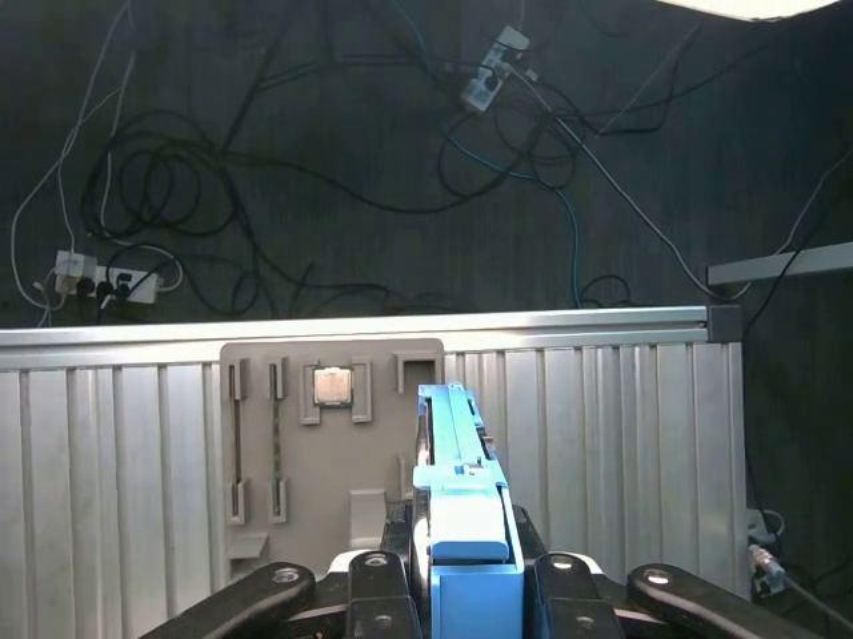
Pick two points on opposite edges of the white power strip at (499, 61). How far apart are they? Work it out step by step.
Physical span ≈ 24.2 cm
Opposite edges: (469, 108), (519, 32)
Apparent span = √((519 − 469)² + (108 − 32)²) = 91 px
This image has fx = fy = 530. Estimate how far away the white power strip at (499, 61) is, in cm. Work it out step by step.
Distance = focal length × physical span ÷ apparent span = 530 × 24.2 ÷ 91 = 140.9 cm
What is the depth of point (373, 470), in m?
0.49
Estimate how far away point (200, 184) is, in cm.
128.4
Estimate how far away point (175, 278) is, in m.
1.27
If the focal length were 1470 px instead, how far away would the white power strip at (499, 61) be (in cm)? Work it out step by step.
Distance = focal length × physical span ÷ apparent span = 1470 × 24.2 ÷ 91 = 390.9 cm
